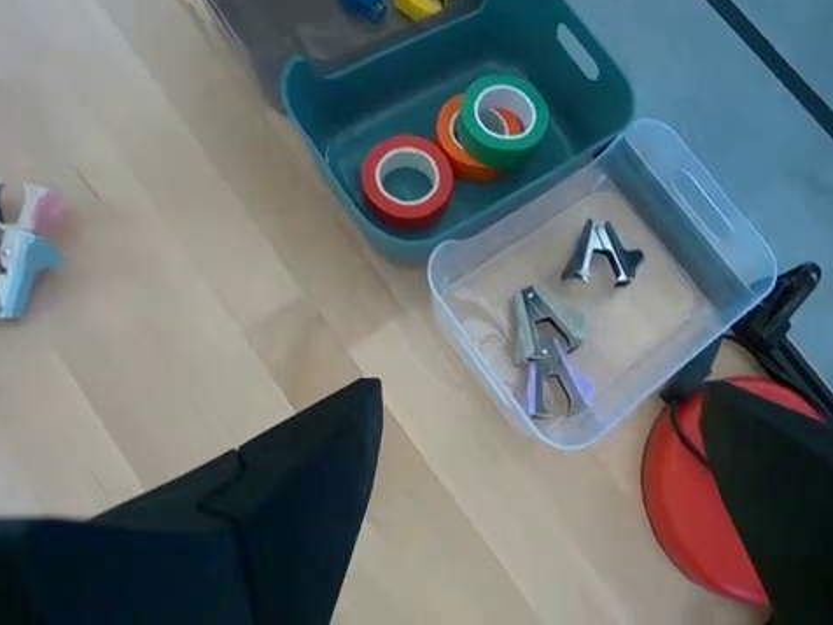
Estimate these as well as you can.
Toward the teal staple remover at column 0, row 251 in the image: is the teal bin at column 522, row 37 moved up or down?
down

The teal staple remover at column 0, row 251: which way does the orange roll at column 471, row 170 have to move to get there, right or left?
left

Would a 600 millimetres forward shift leave the gripper's fingertips beyond the orange roll at column 471, row 170?
yes

What horizontal direction, left or right, takes the teal staple remover at column 0, row 251 to the teal bin at column 522, row 37 in this picture?
right

Quick one: down or up in the image to get the gripper clear of the red tape roll at column 405, row 151?
down

